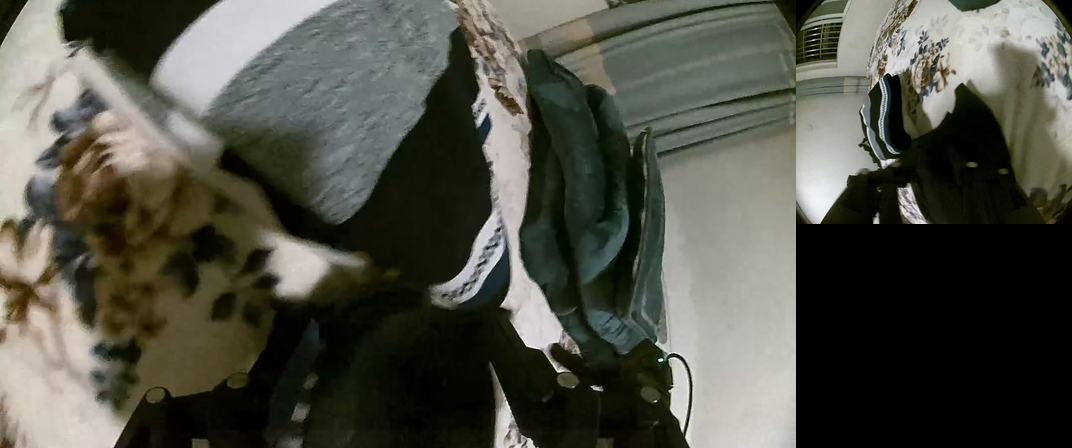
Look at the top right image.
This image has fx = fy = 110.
(1) how far away is the floral bedsheet at (x=977, y=51) from the camera in this shot
Solution: 11.1 cm
(2) Looking at this photo, is the surface at (x=953, y=50) or the surface at (x=924, y=89) farther from where the picture was taken?
Solution: the surface at (x=924, y=89)
(3) what depth is the surface at (x=954, y=70) at
Solution: 14.0 cm
